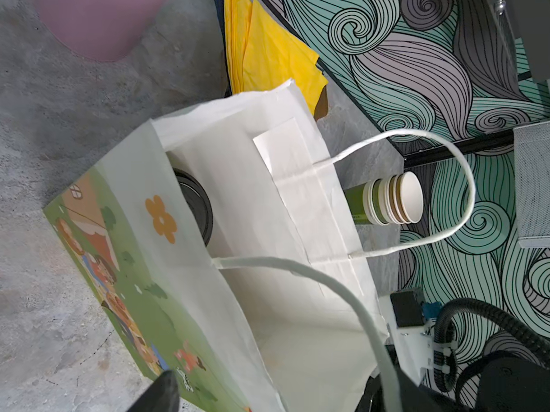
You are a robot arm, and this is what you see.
Estimate the distance between the camera and the spot at pixel 177,4. Roughly is fine. Use a full sentence.
=> Looking through the camera, the spot at pixel 177,4 is about 46 centimeters away.
In this image, which is closer: the spot at pixel 77,351 or the spot at pixel 524,82? Use a full sentence.
=> Checking the spot at pixel 77,351 against the spot at pixel 524,82, the one with less depth is the spot at pixel 77,351.
Is the spot at pixel 293,238 nearer the camera than the spot at pixel 77,65 is? Reply YES or NO.
=> YES
